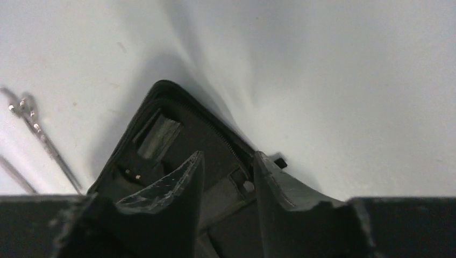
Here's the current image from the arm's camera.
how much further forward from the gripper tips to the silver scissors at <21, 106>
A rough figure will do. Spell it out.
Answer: thirteen centimetres
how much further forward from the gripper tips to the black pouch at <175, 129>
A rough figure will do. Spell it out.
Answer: four centimetres
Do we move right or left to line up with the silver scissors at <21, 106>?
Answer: left
